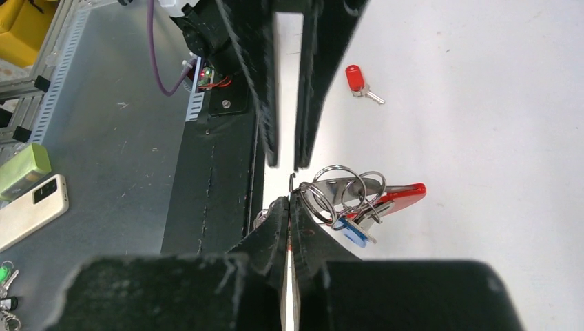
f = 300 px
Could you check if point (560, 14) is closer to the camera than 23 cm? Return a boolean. False
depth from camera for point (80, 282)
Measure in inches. Somewhere near 1.3 in.
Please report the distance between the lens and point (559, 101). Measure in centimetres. Roughly 36.2 cm.
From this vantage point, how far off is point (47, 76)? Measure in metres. Looks like 0.672 m.
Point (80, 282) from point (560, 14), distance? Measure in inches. 22.7 in
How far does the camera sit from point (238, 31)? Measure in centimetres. It's 10.6 cm away.
